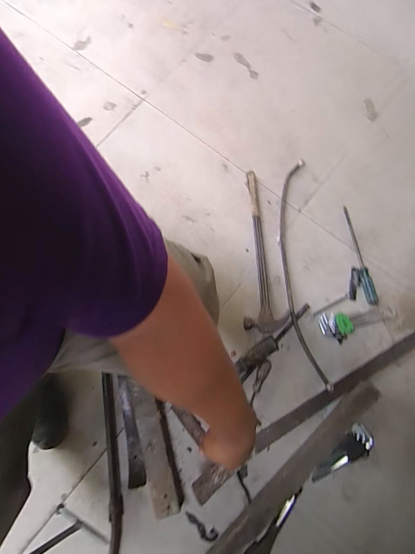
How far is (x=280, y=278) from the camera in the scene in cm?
69.9

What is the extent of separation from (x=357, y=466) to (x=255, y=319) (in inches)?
15.77

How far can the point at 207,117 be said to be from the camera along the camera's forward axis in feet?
2.647

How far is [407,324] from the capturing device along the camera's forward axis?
2.206ft

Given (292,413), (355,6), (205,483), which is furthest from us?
(355,6)

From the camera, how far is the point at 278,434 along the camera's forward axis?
2.044ft

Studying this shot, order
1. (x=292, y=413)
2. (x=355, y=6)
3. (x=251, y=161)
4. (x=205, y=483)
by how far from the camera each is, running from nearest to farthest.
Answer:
1. (x=205, y=483)
2. (x=292, y=413)
3. (x=251, y=161)
4. (x=355, y=6)

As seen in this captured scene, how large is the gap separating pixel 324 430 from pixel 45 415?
2.141 ft

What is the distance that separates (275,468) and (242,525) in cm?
13.8

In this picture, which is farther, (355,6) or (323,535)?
(355,6)

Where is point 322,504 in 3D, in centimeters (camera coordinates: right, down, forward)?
(26.1, 51.3, 59.6)

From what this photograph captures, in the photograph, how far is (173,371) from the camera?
25.1cm

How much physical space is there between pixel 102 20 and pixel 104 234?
1135mm

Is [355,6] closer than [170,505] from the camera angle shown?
No

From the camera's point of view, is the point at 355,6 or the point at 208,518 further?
the point at 355,6

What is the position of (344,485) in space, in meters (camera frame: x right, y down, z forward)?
(0.312, 0.474, 0.602)

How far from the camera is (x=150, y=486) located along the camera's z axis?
588 millimetres

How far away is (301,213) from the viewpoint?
0.742 m

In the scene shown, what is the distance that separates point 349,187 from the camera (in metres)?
0.744

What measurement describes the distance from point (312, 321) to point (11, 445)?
636mm

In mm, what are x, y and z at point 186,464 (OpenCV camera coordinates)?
(-50, 439, 618)

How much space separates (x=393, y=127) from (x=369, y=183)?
8.05 inches

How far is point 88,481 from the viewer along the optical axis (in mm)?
629
